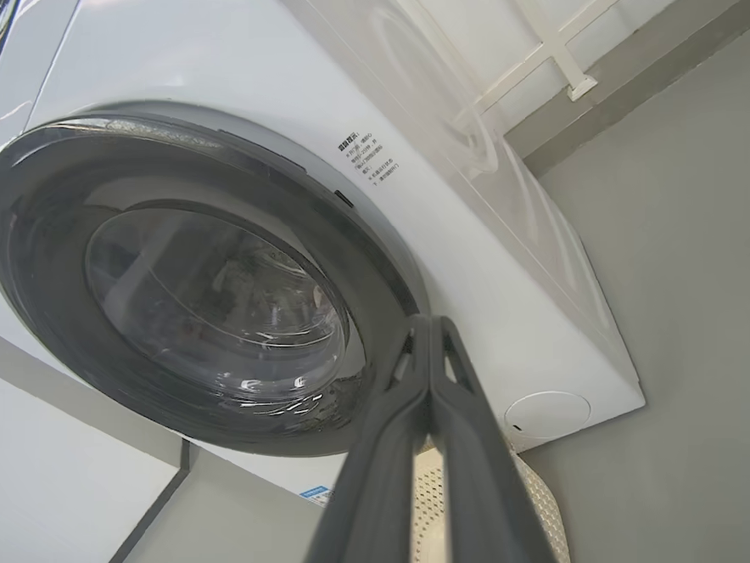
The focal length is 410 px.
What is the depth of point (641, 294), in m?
0.634
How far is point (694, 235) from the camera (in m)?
0.636
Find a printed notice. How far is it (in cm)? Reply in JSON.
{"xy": [361, 148], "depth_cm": 33.7}
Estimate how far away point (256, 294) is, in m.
0.504
